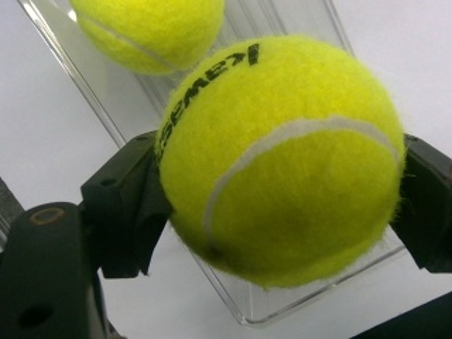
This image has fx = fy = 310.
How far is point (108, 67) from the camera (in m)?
0.18
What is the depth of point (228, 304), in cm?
23.0
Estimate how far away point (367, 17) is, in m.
0.19
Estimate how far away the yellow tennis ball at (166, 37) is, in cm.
12.9
